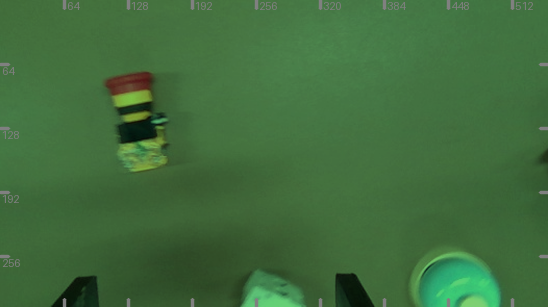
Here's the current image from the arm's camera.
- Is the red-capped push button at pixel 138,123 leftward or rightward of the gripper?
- Left
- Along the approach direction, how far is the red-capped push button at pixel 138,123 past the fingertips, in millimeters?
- 159mm
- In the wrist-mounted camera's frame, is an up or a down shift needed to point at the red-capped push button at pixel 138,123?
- Up
